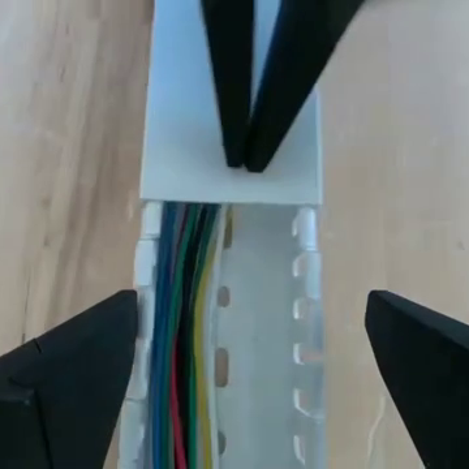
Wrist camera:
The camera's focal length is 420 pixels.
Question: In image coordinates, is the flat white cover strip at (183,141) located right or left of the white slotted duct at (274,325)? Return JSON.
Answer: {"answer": "left"}

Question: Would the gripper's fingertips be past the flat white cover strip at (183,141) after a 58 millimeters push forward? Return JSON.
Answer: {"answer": true}

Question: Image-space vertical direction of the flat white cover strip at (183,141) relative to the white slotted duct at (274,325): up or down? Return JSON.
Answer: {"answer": "up"}

